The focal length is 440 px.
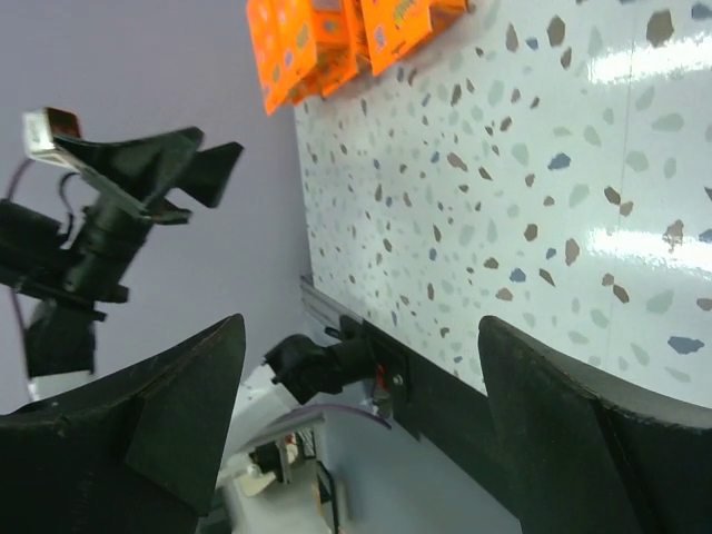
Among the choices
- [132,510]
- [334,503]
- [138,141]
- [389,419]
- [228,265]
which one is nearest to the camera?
[132,510]

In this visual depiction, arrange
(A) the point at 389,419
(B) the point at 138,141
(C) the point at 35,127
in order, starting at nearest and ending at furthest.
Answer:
(B) the point at 138,141
(C) the point at 35,127
(A) the point at 389,419

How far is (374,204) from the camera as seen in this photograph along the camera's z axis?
0.57m

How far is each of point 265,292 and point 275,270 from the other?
0.05 metres

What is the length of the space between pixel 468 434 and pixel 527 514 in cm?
40.0

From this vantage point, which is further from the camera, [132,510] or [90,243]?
[90,243]

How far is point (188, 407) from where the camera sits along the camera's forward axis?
0.10m

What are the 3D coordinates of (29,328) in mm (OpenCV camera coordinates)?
(-314, 51, 405)

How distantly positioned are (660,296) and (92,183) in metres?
0.44

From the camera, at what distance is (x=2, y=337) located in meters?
0.66

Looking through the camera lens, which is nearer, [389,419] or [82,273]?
[82,273]

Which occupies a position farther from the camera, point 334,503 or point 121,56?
point 334,503

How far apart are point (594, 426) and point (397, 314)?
0.51m

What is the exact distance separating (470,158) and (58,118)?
386mm

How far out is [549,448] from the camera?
9.3 cm

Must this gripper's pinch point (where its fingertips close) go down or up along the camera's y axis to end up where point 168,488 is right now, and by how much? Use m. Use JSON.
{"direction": "down", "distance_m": 0.028}

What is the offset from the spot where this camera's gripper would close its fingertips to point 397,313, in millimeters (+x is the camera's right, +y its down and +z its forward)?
(45, 34, 430)

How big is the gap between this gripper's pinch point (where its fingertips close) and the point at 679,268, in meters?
0.22

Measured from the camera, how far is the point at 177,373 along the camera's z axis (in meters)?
0.10

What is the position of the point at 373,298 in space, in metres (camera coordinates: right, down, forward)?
(0.012, 0.036, 0.632)

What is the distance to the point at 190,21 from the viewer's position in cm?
69.5

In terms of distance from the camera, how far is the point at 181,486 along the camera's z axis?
0.10m

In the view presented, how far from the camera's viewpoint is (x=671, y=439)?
56 millimetres

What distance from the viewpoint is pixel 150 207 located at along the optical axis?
0.36m

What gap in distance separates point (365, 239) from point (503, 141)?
0.29 meters

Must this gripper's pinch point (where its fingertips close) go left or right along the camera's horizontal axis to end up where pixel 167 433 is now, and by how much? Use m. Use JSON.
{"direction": "left", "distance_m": 0.040}

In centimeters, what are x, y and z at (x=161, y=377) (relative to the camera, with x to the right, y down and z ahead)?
(-4.3, 2.2, 9.1)
